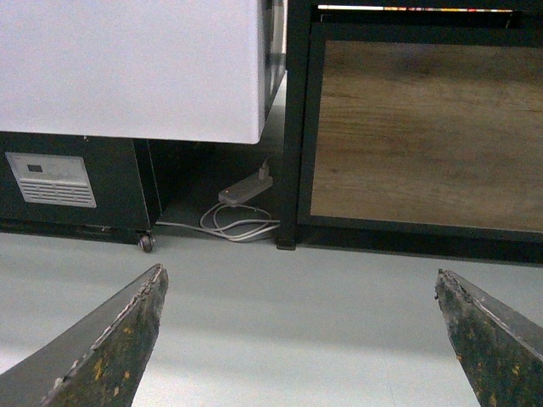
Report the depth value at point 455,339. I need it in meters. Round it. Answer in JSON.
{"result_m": 0.09}
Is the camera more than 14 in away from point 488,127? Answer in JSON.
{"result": true}
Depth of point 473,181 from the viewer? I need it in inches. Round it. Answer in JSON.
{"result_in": 32}
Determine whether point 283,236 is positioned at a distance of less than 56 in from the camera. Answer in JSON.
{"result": true}
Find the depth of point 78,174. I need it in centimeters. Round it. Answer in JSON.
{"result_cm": 85}
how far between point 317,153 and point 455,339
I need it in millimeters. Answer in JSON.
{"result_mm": 715}
